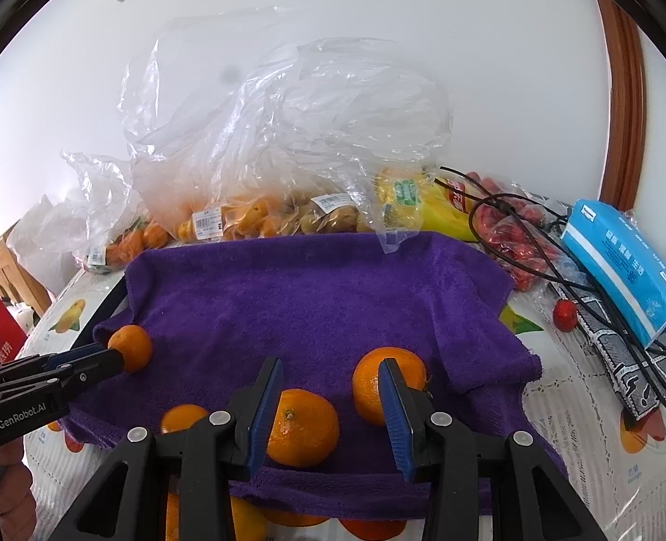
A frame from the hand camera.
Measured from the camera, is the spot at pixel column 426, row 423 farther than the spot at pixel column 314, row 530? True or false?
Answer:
false
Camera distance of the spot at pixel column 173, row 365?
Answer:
186 mm
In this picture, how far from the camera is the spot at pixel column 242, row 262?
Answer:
268 mm
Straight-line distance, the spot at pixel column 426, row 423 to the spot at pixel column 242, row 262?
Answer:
236 mm
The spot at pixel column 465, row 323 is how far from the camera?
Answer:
162 mm
